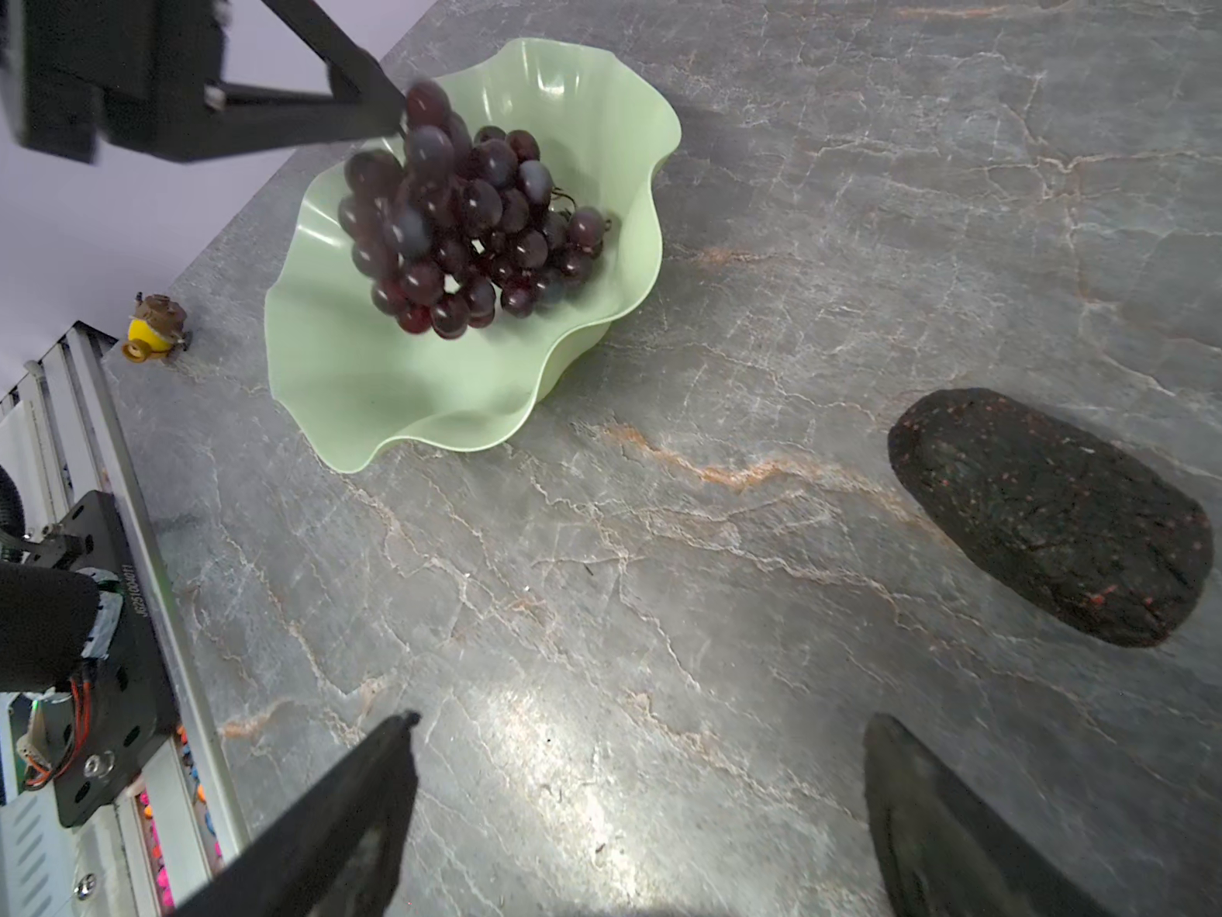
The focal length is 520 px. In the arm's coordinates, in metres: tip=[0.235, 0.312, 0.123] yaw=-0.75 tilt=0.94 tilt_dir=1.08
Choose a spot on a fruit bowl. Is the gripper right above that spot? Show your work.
Fruit bowl: at (373, 385)
Spot straight below the gripper: (733, 724)
Offset right in the picture ≈ -0.173 m
Offset up in the picture ≈ 0.153 m
Picture right, in the arm's axes = (cos(yaw), sin(yaw)) = (cos(-0.75), sin(-0.75)) = (0.732, -0.682)
Picture up, in the arm's axes = (-sin(yaw), cos(yaw)) = (0.682, 0.732)
Move = offset right × picture right + offset up × picture up = -0.173 × (0.732, -0.682) + 0.153 × (0.682, 0.732) = (-0.022, 0.230) m
Target = tip + move = (0.235, 0.312) + (-0.022, 0.230) = (0.213, 0.542) m
Distance to move = √((-0.022)² + 0.230²) = 0.231 m
Lined up (within 0.02 m)? 0.231 ≥ 0.02, so no
